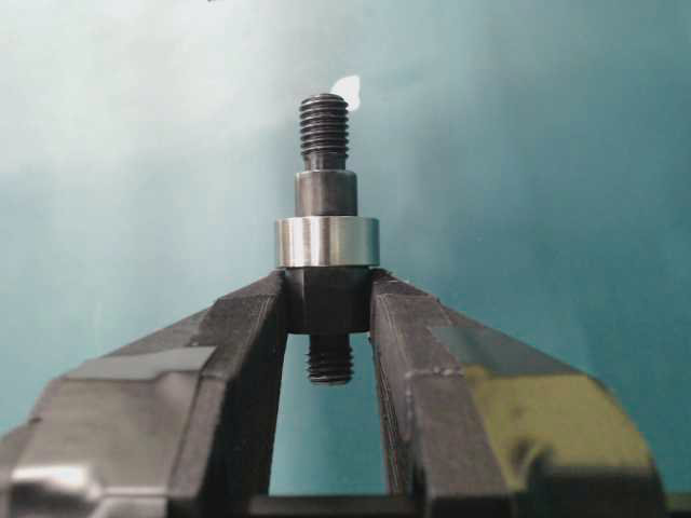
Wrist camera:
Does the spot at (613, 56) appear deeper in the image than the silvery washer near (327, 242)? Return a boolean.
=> True
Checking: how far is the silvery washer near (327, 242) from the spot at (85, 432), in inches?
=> I'd say 3.5 inches.
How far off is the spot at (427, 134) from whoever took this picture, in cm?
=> I'd say 21.1 centimetres.
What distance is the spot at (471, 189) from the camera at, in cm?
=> That's 20.7 centimetres.
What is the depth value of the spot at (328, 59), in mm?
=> 216 millimetres or so.
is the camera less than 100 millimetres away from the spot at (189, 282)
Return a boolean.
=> False
